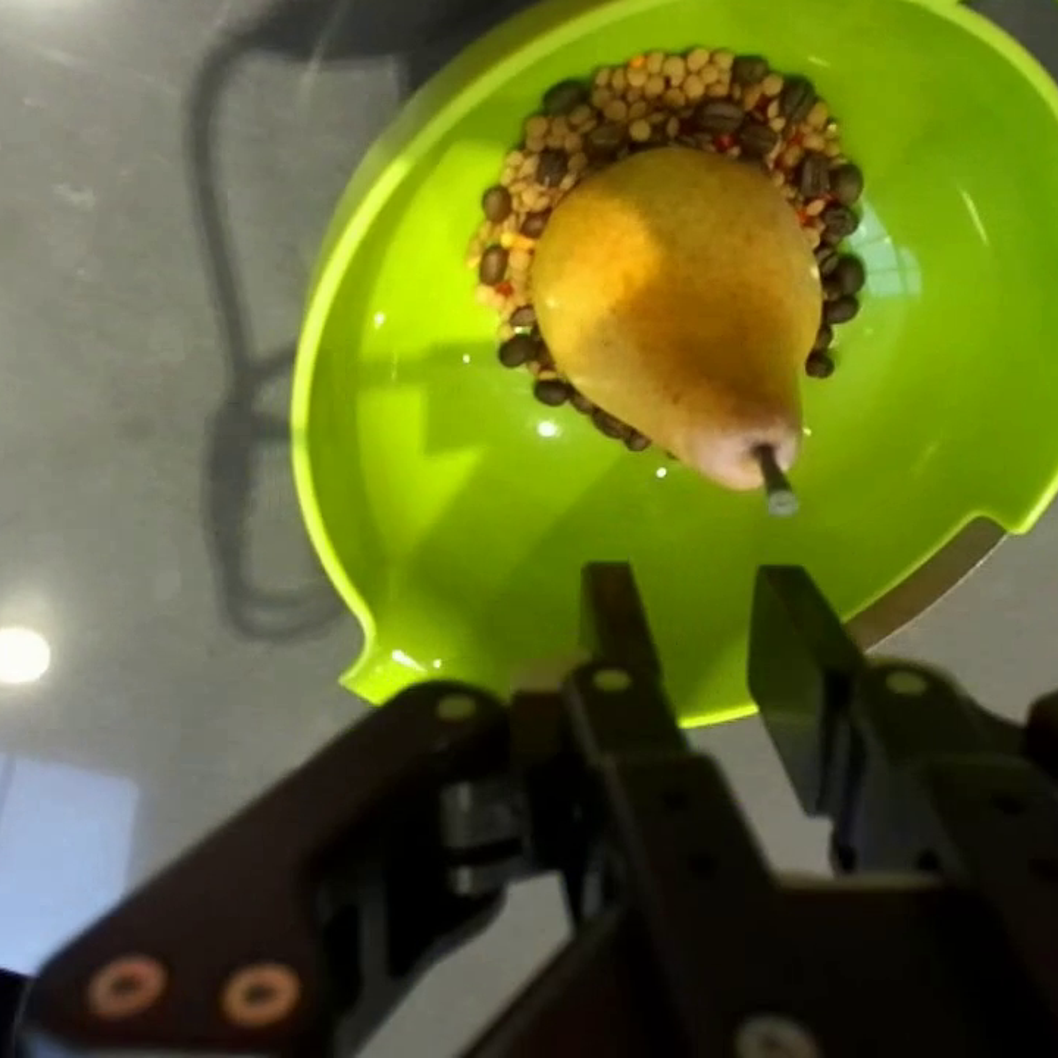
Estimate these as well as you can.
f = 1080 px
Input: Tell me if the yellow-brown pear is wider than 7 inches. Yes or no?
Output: No
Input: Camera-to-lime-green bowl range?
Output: 12.3 inches
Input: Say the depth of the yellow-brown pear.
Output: 9.3 inches
